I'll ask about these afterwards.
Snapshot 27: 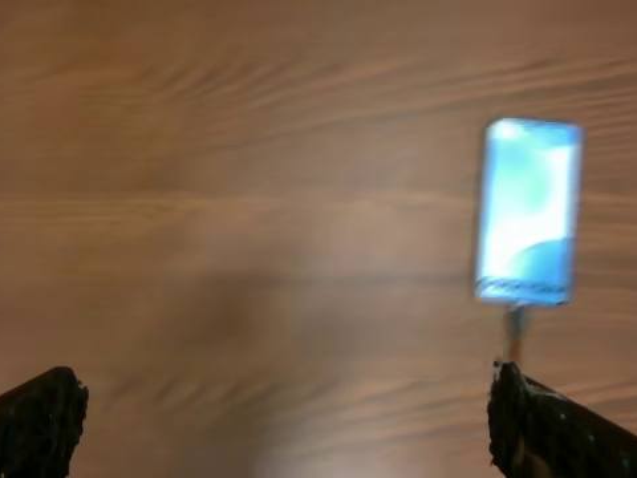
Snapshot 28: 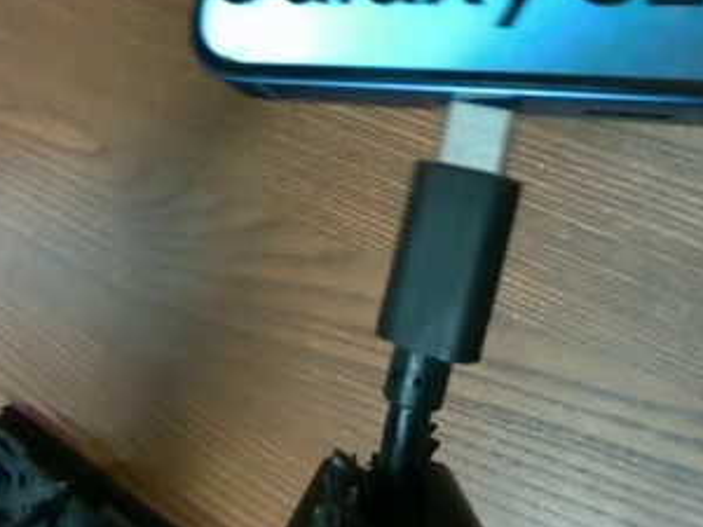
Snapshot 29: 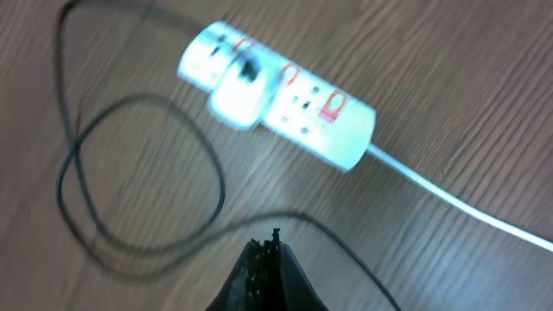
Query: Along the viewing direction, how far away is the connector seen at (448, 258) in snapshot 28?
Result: 8.5 centimetres
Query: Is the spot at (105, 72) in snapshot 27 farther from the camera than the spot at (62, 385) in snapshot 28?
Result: No
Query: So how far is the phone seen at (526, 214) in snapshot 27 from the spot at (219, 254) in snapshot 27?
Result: 27.2 centimetres
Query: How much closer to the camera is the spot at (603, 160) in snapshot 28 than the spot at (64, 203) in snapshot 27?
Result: 9.0 centimetres
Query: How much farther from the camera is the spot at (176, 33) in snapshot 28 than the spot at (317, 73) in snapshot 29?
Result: 10.7 centimetres
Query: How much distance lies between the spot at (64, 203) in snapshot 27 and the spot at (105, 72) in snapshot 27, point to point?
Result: 12.9 centimetres
